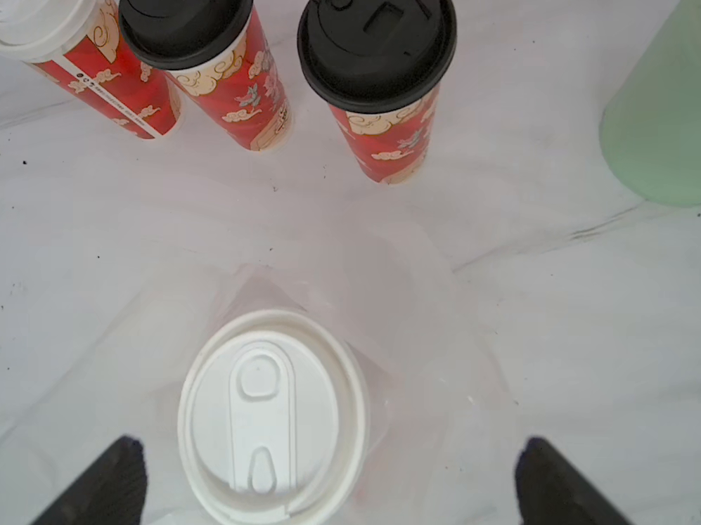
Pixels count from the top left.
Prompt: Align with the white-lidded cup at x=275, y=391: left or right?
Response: Left.

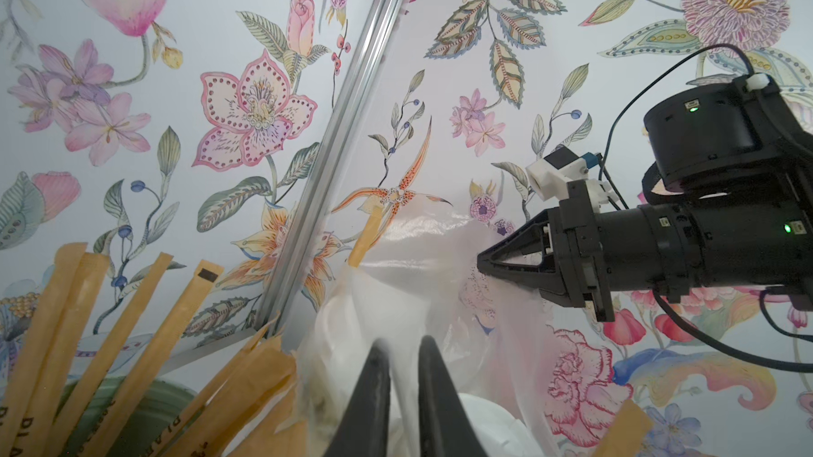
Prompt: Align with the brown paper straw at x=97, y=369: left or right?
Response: Left.

